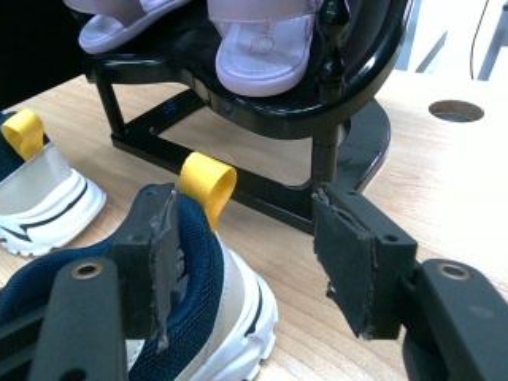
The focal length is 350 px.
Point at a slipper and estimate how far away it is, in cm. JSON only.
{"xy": [257, 18], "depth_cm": 16.4}
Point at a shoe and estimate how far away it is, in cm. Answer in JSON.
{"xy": [7, 191], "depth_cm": 25.7}
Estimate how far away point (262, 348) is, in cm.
18.7
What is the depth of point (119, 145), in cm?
38.7
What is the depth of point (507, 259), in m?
0.222
